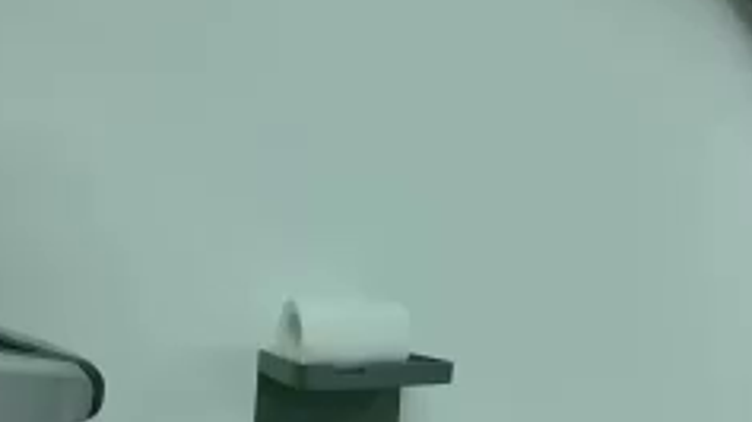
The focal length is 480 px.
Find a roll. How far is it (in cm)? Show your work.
Pixel: (322, 328)
Edge pixels: (277, 331), (407, 331)
Size in pixels = 407 - 277 = 130 px
True size ~ 12.0 cm
Distance = focal length * true size / size in pixels = 480 * 12.0 / 130 = 44.3 cm
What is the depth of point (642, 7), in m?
0.93
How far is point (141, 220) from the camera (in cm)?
36.1
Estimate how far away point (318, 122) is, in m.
0.47
